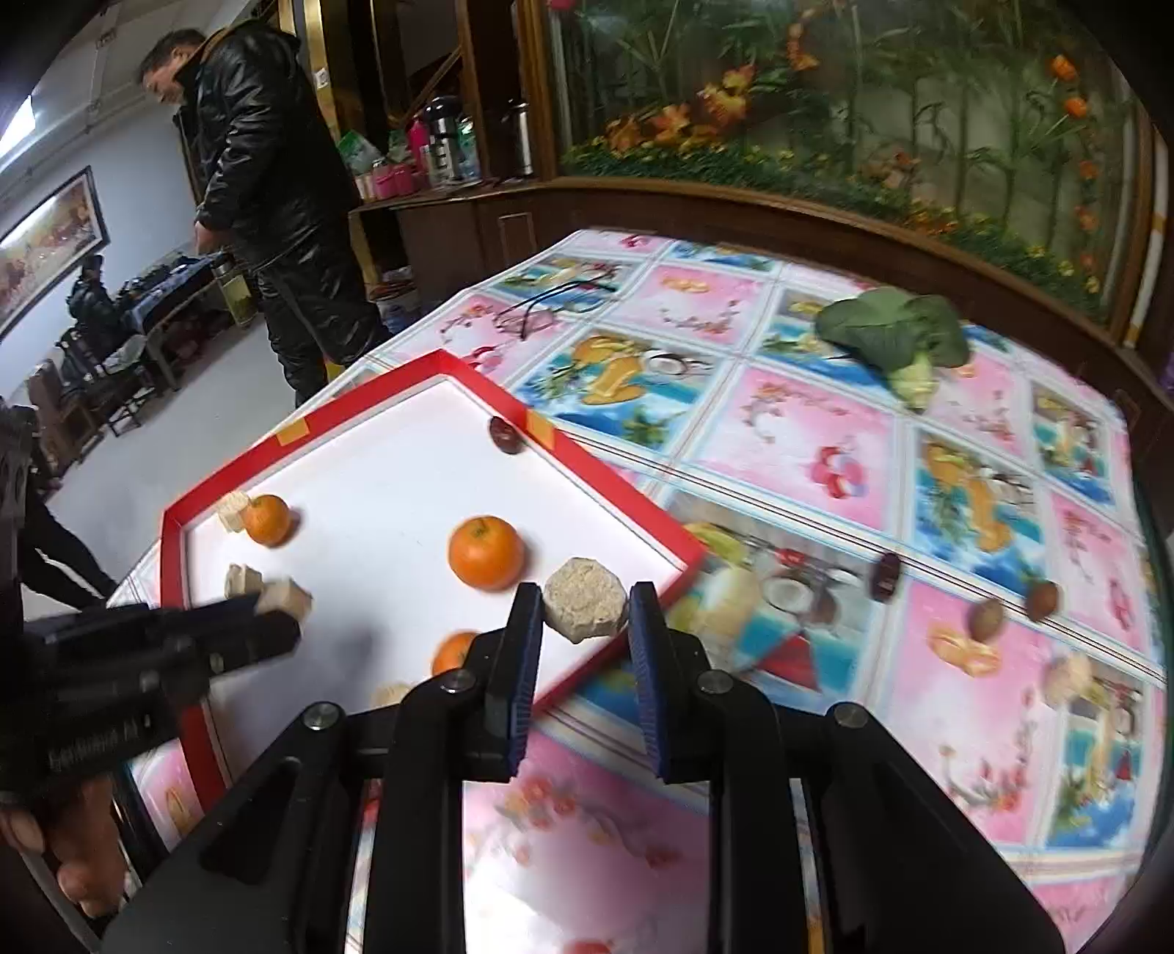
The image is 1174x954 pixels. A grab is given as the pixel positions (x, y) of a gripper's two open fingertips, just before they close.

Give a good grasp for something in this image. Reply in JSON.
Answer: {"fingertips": [[436, 589], [545, 545]]}

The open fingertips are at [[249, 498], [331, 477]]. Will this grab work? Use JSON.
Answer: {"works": false, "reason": "misses"}

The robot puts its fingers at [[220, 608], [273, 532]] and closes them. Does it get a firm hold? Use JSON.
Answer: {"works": false, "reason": "finger_hits_object"}

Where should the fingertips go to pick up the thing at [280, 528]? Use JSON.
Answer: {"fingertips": [[246, 558], [305, 502]]}

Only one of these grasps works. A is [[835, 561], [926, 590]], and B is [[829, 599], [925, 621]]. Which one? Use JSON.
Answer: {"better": "A", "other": "slips"}

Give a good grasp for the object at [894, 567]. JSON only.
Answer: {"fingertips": [[851, 582], [910, 581]]}

